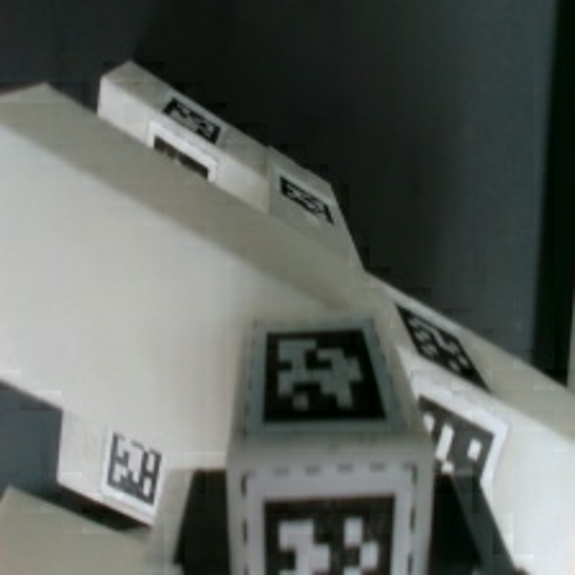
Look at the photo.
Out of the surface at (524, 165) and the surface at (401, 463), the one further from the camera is the surface at (524, 165).
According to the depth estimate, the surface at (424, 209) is 7in from the camera.
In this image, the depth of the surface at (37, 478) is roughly 8in.
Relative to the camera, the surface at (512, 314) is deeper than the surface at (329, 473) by 5in.
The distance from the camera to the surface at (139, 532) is 8in.
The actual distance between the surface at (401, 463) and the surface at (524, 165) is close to 6in.
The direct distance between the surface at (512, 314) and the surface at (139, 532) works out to 8in.
